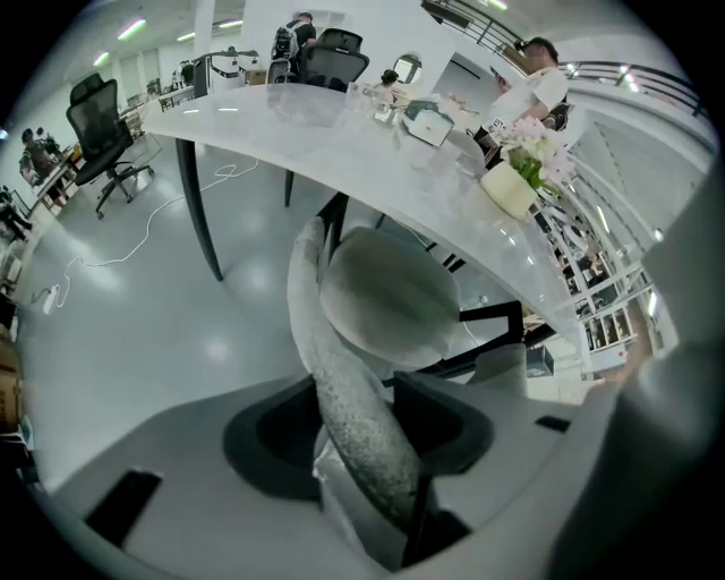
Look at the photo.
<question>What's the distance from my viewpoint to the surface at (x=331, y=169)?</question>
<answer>I'd say 0.132 m.</answer>
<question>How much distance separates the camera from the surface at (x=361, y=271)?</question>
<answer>The camera is 0.448 m from the surface at (x=361, y=271).</answer>
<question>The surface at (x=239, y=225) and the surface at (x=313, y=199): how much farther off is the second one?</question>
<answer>0.243 m behind.</answer>
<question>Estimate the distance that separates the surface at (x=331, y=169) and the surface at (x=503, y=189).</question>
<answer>Estimated: 0.347 m.</answer>
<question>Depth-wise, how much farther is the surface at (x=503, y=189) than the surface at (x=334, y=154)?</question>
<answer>The surface at (x=503, y=189) is farther by 0.106 m.</answer>
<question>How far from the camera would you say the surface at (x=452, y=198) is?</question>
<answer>Roughly 0.190 m.</answer>
